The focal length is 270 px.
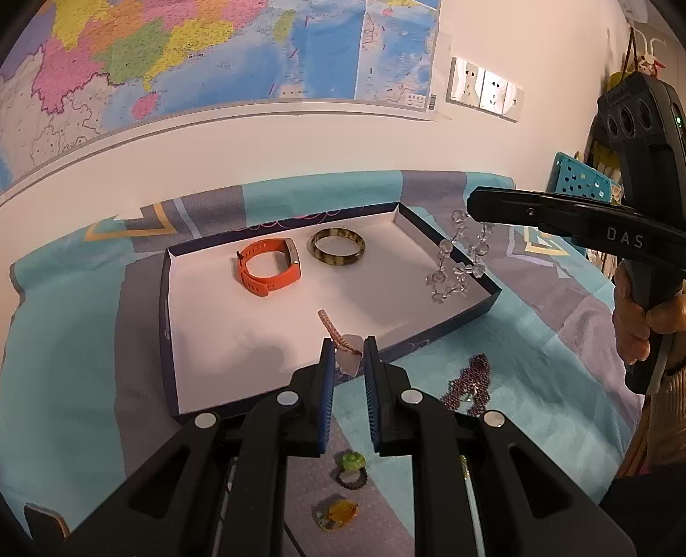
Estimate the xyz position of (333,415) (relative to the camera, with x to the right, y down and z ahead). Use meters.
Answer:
(-0.007, 0.095, 0.170)

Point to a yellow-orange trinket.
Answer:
(335, 514)

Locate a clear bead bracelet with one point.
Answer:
[458,262]

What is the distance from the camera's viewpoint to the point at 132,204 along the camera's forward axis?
266mm

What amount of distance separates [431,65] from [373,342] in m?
0.435

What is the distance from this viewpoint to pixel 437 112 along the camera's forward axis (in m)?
0.377

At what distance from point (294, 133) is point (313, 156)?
4.4 cm

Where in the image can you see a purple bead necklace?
(469, 385)

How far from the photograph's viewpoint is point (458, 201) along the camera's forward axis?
498mm

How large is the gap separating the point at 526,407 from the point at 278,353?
0.216 metres

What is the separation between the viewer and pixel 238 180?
324 mm

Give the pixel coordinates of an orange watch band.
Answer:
(267,269)

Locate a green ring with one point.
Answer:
[352, 462]

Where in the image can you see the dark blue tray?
[163,310]

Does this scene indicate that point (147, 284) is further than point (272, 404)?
Yes

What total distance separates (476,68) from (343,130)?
0.294 meters

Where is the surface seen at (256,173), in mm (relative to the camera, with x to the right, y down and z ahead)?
(-116, -140, 330)

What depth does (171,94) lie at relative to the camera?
21.0 centimetres

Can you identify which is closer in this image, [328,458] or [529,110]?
[328,458]

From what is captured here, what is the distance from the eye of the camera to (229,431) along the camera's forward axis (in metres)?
0.066

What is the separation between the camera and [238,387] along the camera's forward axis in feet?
0.571

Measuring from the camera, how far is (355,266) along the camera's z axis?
0.936 feet

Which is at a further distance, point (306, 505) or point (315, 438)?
point (306, 505)
